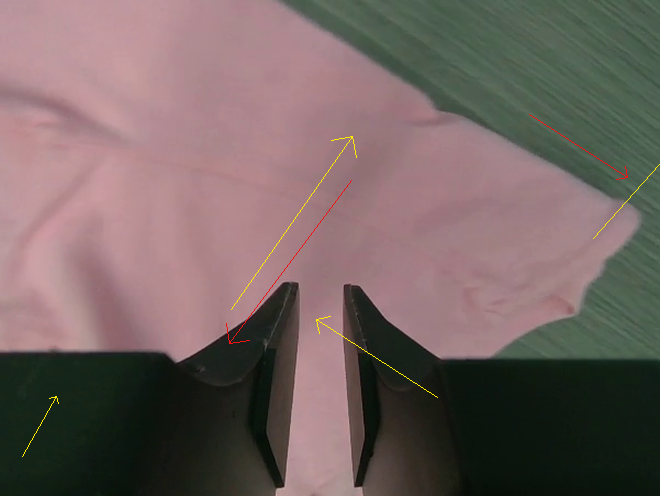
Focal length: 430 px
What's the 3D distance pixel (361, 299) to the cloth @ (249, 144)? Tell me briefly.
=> The distance is about 9.6 cm.
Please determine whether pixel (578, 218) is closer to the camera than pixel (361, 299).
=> no
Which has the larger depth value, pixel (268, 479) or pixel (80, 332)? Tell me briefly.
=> That's pixel (80, 332).
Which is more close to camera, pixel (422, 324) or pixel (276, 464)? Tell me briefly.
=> Pixel (276, 464) is nearer.
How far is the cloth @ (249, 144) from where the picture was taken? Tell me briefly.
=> Maybe 18.7 cm.
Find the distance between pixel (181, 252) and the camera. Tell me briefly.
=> About 19.2 cm.
